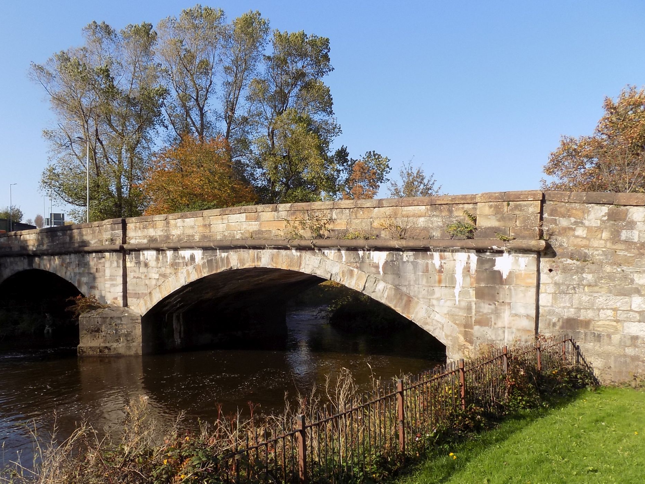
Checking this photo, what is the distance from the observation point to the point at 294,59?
2592 centimetres

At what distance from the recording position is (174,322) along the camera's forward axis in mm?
14870

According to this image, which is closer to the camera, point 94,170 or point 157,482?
point 157,482

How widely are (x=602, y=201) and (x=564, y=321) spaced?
194cm

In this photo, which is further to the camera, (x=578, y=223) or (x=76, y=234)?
(x=76, y=234)

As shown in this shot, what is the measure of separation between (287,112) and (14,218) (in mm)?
43981

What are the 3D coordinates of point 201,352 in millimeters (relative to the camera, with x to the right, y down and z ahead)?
(-3908, 3587, 14700)

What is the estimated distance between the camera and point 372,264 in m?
8.76

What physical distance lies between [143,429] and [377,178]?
18.9m

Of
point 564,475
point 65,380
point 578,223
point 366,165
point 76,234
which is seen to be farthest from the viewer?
point 366,165

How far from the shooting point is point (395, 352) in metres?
14.0

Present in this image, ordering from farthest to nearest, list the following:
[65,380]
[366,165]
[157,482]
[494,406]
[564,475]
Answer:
[366,165]
[65,380]
[494,406]
[564,475]
[157,482]

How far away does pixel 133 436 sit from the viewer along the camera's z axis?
13.3 feet

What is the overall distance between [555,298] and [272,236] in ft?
19.6

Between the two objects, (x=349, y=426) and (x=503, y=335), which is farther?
(x=503, y=335)

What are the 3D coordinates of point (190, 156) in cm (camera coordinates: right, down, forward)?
(-637, -415, 2190)

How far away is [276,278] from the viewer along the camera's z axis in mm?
13808

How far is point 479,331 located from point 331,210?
12.5ft

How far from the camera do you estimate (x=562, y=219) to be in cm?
695

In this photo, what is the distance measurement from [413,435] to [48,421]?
7285mm

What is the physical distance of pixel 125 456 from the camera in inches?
150

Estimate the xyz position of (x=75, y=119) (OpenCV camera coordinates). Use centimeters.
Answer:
(-1417, -701, 2612)

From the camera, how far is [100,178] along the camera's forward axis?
24.9 metres
